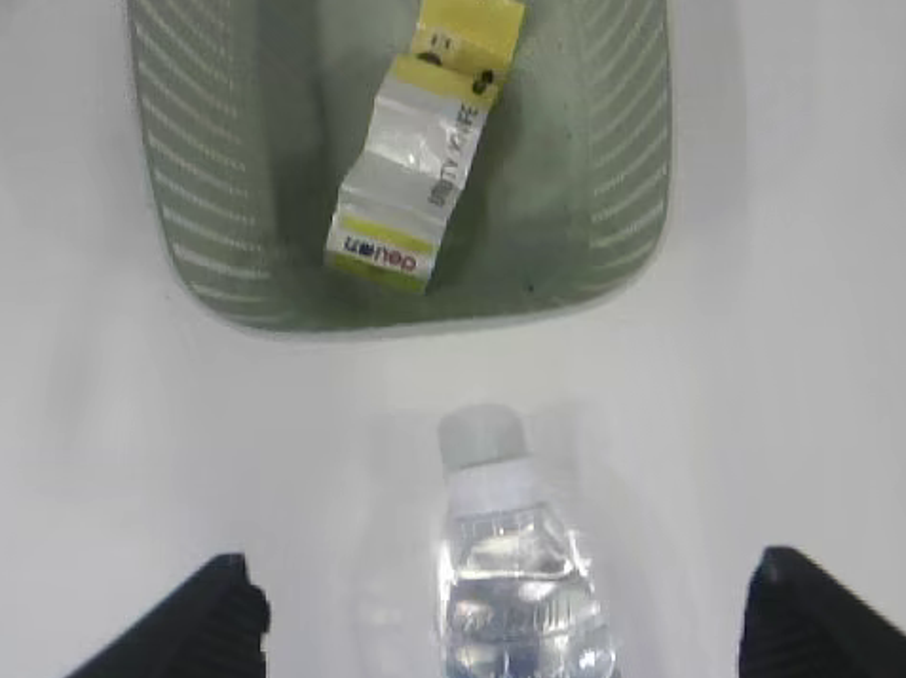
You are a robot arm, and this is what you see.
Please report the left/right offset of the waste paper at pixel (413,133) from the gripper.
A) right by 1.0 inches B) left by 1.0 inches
B) left by 1.0 inches
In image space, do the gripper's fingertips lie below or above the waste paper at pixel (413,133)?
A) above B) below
B) below
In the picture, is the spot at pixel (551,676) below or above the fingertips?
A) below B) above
A) below
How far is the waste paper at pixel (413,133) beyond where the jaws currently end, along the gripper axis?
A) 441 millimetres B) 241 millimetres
B) 241 millimetres
